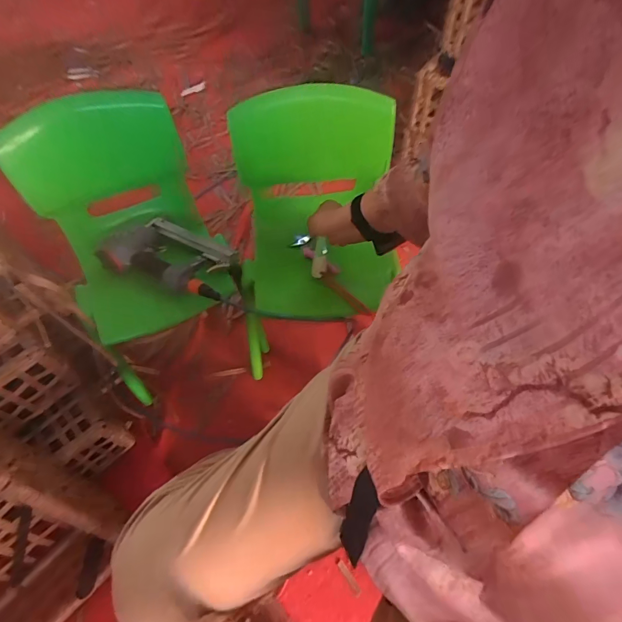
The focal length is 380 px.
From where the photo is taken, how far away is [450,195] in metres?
0.213

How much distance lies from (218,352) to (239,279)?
10.48 inches

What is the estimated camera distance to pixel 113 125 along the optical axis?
2.513ft

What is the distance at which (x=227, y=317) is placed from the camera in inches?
41.82

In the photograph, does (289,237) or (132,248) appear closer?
(132,248)

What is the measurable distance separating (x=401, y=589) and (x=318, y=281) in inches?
22.16

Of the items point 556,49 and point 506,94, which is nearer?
point 556,49

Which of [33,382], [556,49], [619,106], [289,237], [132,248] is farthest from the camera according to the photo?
[289,237]

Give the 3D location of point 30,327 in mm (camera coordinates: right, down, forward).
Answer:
(-470, 28, 645)

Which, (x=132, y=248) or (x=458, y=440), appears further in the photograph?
(x=132, y=248)

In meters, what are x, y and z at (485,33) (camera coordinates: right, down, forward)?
(0.086, -0.137, 0.190)

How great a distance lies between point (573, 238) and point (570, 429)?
7.9 centimetres

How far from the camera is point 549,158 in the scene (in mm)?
165

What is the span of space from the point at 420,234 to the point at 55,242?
3.979 feet

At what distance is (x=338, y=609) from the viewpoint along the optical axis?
72.0 centimetres

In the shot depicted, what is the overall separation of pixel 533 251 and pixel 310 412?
0.305 meters

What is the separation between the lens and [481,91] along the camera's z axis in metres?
0.200

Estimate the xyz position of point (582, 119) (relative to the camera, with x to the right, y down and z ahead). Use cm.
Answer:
(10.8, -7.6, 15.4)

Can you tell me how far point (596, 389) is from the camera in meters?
0.155

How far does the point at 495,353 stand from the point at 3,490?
641mm

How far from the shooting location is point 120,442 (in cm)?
81.3

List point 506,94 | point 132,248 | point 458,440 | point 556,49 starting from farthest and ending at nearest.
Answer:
point 132,248 > point 458,440 > point 506,94 > point 556,49

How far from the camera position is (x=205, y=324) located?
1.020 m
